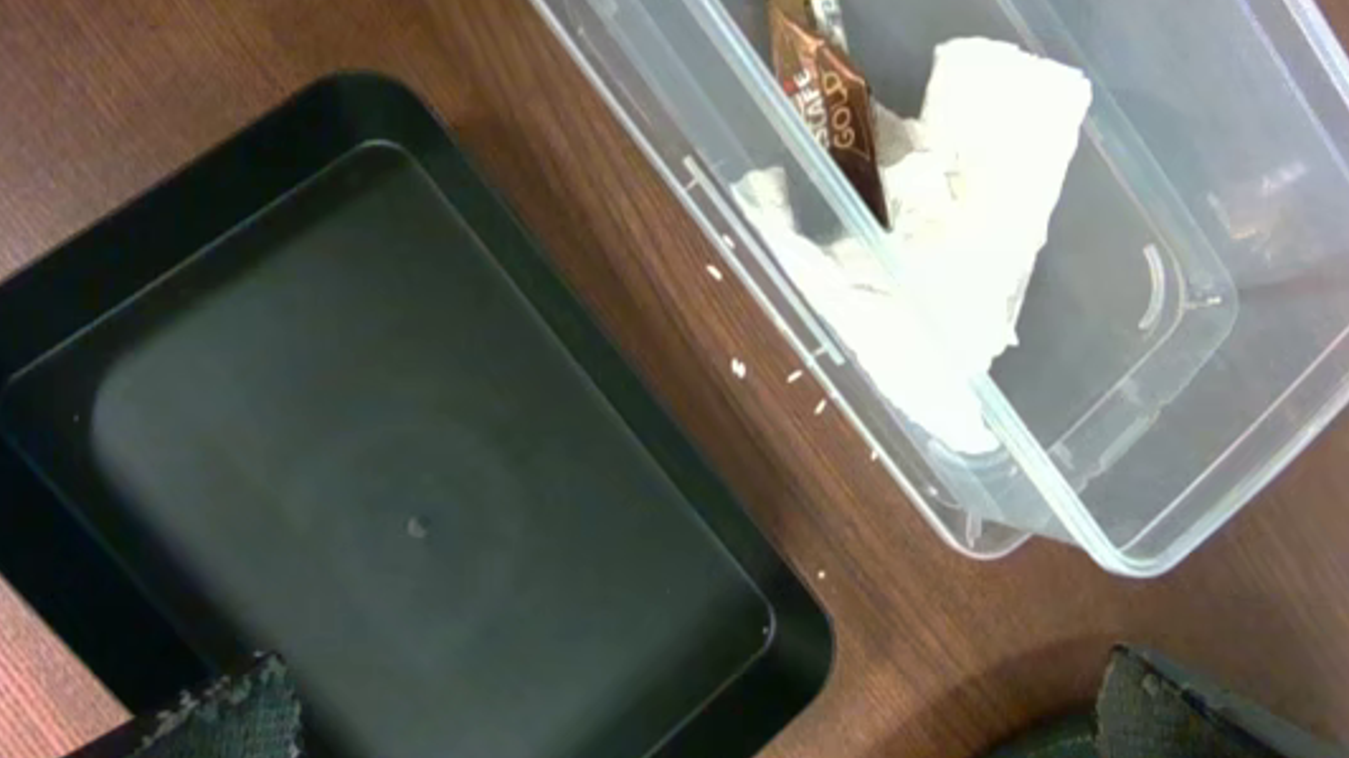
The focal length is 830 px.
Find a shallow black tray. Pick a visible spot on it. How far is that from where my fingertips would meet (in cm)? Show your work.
Where the fingertips would meet: pixel (696, 694), depth ~ 9.5 cm
Shallow black tray: pixel (282, 429), depth ~ 29.8 cm
Forward = object depth - fingertip depth = 29.8 - 9.5 = 20.3 cm
Right of the fingertips ~ -15.2 cm
Down from the fingertips ~ -2.4 cm
Straight-line distance = sqrt(forward**2 + right**2 + down**2) = sqrt(20.3**2 + (-15.2)**2 + (-2.4)**2) = 25.5 cm
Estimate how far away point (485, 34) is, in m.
0.32
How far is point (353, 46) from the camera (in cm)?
30.9
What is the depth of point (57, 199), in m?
0.28
